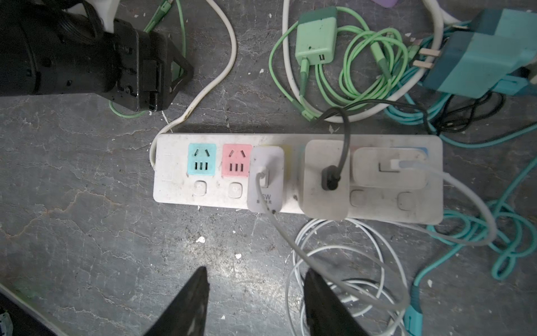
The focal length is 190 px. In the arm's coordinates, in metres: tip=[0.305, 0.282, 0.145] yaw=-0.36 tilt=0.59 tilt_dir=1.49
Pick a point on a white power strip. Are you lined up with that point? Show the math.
White power strip: pixel (293, 206)
Where the gripper would land: (276, 225)
Error right in the picture ≈ 0.020 m
Error up in the picture ≈ 0.024 m
Picture right, in the arm's axes = (cos(yaw), sin(yaw)) = (cos(-0.36), sin(-0.36)) = (0.936, -0.352)
Picture up, in the arm's axes = (-sin(yaw), cos(yaw)) = (0.352, 0.936)
Move = error right · picture right + error up · picture up = 0.020 · (0.936, -0.352) + 0.024 · (0.352, 0.936) = (0.027, 0.015) m
Target = tip + move = (0.305, 0.282) + (0.027, 0.015) = (0.332, 0.297) m
Length of the move = √(0.027² + 0.015²) = 0.031 m
Lined up (within 0.02 m)? 0.031 ≥ 0.02, so no
